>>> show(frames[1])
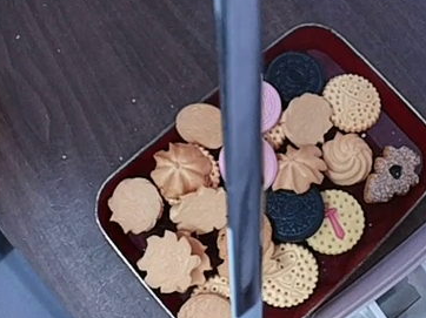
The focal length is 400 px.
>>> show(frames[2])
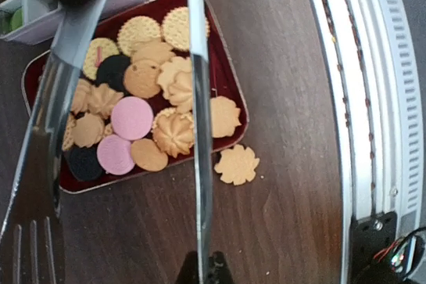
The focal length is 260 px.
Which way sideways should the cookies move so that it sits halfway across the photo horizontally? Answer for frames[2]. Right.
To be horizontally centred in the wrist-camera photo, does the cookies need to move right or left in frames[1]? Left.
